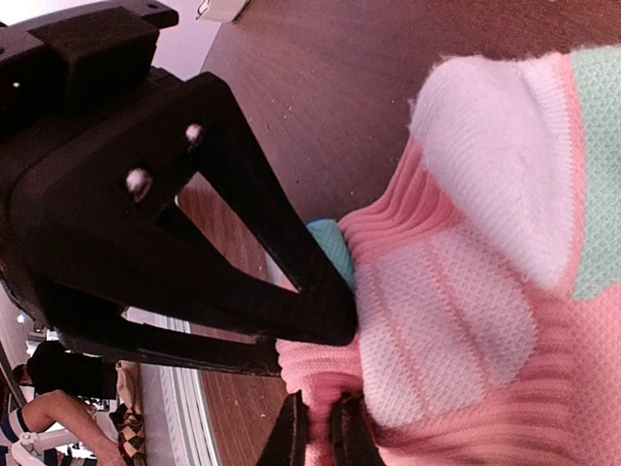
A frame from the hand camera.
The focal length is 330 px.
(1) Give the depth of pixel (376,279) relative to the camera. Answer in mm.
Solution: 78 mm
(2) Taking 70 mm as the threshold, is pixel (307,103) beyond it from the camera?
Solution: Yep
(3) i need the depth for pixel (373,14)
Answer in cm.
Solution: 12.4 cm
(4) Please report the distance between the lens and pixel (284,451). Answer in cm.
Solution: 6.1 cm
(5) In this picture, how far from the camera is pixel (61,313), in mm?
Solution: 74 mm
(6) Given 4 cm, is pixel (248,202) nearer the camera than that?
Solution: Nope
